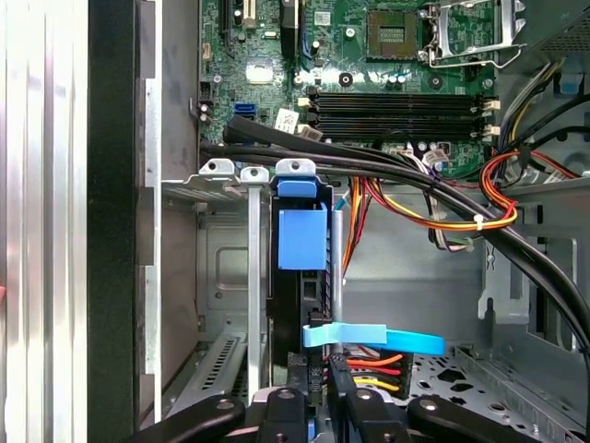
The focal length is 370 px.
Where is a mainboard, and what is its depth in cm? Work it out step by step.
Position in the image: (355, 60)
Opposite edges: (200, 83), (493, 89)
Apparent span = √((493 - 200)² + (89 - 83)²) = 293 px
Real span ≈ 24.2 cm
Distance = focal length × real span / apparent span = 370 × 24.2 / 293 = 30.6 cm
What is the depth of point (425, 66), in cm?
30.0
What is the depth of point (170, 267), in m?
0.23
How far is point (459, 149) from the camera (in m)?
0.30
